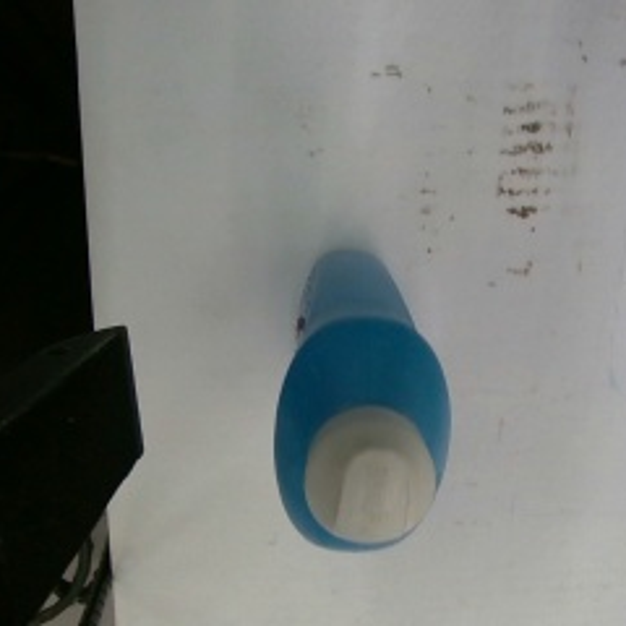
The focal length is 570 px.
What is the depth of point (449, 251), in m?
0.317
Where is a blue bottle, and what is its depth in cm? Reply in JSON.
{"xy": [363, 408], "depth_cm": 14.6}
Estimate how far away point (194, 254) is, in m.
0.309
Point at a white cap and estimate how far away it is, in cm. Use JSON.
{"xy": [371, 468], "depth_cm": 13.0}
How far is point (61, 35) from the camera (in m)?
0.346
